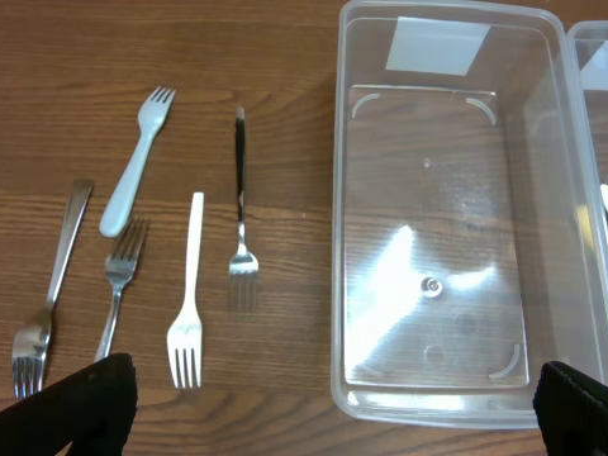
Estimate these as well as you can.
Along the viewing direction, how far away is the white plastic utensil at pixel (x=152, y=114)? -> 393 millimeters
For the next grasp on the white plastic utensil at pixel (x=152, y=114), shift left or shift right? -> Left
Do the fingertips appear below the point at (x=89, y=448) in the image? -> No
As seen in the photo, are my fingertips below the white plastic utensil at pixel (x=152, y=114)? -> Yes
